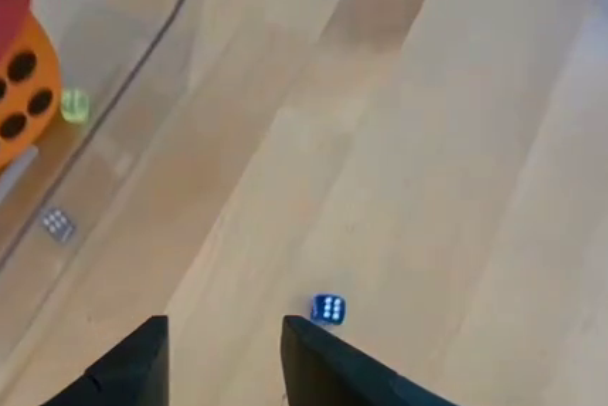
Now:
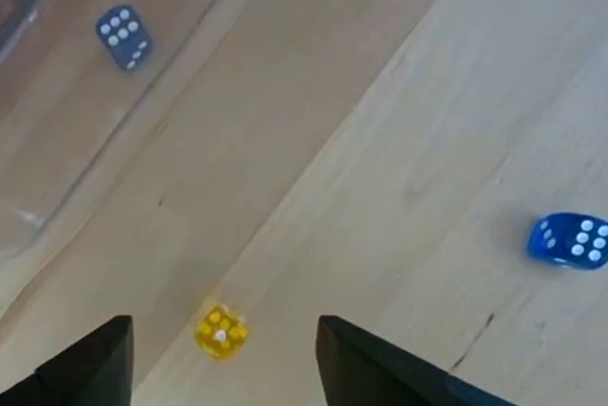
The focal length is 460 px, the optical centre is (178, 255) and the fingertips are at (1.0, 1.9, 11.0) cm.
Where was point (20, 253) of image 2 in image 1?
[0, 363]
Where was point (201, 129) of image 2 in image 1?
[111, 273]
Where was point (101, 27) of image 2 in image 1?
[44, 222]
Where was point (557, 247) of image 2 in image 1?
[318, 313]
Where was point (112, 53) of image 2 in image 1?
[52, 235]
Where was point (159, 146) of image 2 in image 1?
[86, 285]
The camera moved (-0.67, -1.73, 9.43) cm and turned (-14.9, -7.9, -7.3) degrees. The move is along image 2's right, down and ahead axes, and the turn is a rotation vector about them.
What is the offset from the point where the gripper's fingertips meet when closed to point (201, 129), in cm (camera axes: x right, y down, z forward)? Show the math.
In image 1: (111, 273)
Lens distortion: small
Corrected for the turn = (111, 273) rotated by (14.9, 7.9, 7.3) degrees = (180, 147)
Shift in x = 180 - 201 = -21 px
Pixels from centre = 180 - 178 = 2 px
Depth = (focal length * move right - pixels from centre * move ahead) / shift = (460 * (-0.67) - 2 * 9.43) / (-21) = (-308.2 - 18.86) / (-21) = -327.06 / (-21) = 15.6 cm
Right of the camera = (x - centre x) * depth / focal length = (201 - 178) * 15.6 / 460 = 0.8 cm
Down from the camera = (y - centre y) * depth / focal length = (129 - 255) * 15.6 / 460 = -4.3 cm
From the fingertips = (right, down, depth) - fingertips = (0.8, -4.3, 15.6) - (1.0, 1.9, 11.0) = (-0.2, -6.2, 4.6) cm
Between the fingers? no
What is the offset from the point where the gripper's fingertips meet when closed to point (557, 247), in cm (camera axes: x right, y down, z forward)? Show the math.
In image 1: (318, 313)
Lens distortion: small
Corrected for the turn = (318, 313) rotated by (14.9, 7.9, 7.3) degrees = (389, 215)
Shift in x = 389 - 557 = -168 px
Pixels from centre = 389 - 178 = 211 px
Depth = (focal length * move right - pixels from centre * move ahead) / shift = (460 * (-0.67) - 211 * 9.43) / (-168) = (-308.2 - 1989.73) / (-168) = -2297.93 / (-168) = 13.7 cm
Right of the camera ≈ 11.5 cm
Down from the camera ≈ -0.2 cm
From the fingertips = (right, down, depth) - fingertips = (11.5, -0.2, 13.7) - (1.0, 1.9, 11.0) = (10.5, -2.1, 2.7) cm
Between the fingers? no
